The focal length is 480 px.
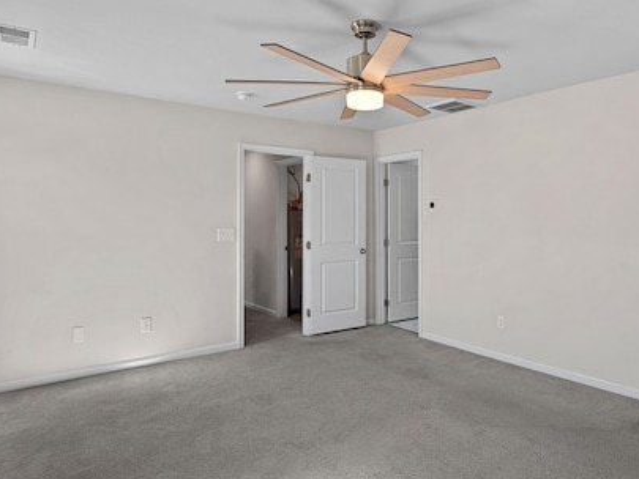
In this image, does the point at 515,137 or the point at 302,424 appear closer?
the point at 302,424

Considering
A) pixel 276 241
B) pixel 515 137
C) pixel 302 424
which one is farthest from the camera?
pixel 276 241

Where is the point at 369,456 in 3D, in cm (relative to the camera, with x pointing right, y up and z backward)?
(30, -121, -272)

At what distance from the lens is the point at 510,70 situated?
3.32 m

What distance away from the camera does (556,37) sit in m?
2.69

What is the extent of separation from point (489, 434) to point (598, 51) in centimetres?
254

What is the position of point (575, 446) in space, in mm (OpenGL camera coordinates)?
(1498, -1211, -2692)

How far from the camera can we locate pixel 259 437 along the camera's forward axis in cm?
303

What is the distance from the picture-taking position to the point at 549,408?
10.6 feet

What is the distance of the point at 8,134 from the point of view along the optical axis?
3.94 metres

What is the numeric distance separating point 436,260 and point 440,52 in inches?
101

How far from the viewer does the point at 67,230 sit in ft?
13.7

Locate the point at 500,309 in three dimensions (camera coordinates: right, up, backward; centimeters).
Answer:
(172, -66, -437)

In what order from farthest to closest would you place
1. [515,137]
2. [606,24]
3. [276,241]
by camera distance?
[276,241] → [515,137] → [606,24]

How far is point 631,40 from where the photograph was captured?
2.69m

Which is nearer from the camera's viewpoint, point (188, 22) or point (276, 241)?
point (188, 22)

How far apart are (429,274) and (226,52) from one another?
10.3ft

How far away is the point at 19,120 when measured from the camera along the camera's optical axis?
13.0 ft

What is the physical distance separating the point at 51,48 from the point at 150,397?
2.50 metres

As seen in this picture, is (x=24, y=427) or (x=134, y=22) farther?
(x=24, y=427)

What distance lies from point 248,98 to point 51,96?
1538 mm

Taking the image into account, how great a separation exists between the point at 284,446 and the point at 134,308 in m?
2.22

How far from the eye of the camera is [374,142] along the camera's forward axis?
584cm
